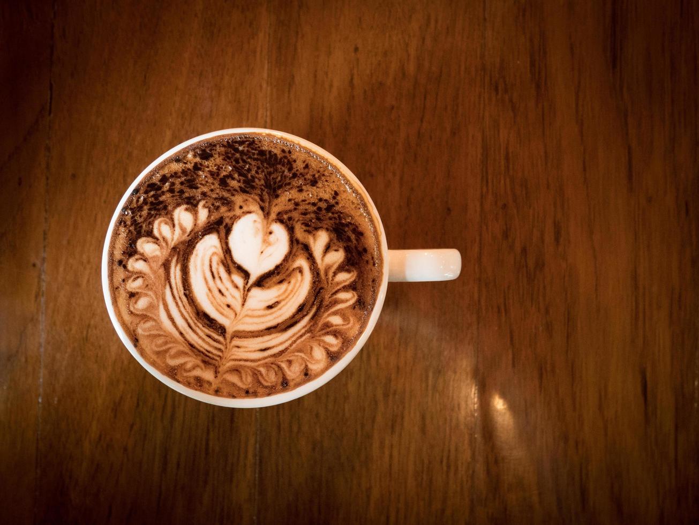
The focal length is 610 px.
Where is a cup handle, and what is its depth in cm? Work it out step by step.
Position in the image: (423, 265)
Opposite edges: (389, 266), (460, 263)
Size in the image = √((460 − 389)² + (266 − 263)²) = 71 px
Real size ≈ 2.5 cm
Depth = focal length × real size ÷ size in the image = 610 × 2.5 ÷ 71 = 21.5 cm
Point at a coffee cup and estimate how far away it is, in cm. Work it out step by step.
Position in the image: (389, 273)
Opposite edges: (104, 293), (459, 254)
Size in the image = √((459 − 104)² + (293 − 254)²) = 357 px
Real size ≈ 12.2 cm
Depth = focal length × real size ÷ size in the image = 610 × 12.2 ÷ 357 = 20.8 cm
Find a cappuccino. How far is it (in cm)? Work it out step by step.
Position in the image: (245, 265)
Opposite edges: (111, 288), (380, 242)
Size in the image = √((380 − 111)² + (288 − 242)²) = 273 px
Real size ≈ 9.4 cm
Depth = focal length × real size ÷ size in the image = 610 × 9.4 ÷ 273 = 21.0 cm
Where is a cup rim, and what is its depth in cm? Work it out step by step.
Position in the image: (279, 396)
Opposite edges: (189, 396), (320, 146)
Size in the image = √((320 − 189)² + (396 − 146)²) = 282 px
Real size ≈ 9.5 cm
Depth = focal length × real size ÷ size in the image = 610 × 9.5 ÷ 282 = 20.5 cm
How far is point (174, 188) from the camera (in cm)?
21.1
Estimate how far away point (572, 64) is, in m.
0.27
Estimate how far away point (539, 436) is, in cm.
26.2
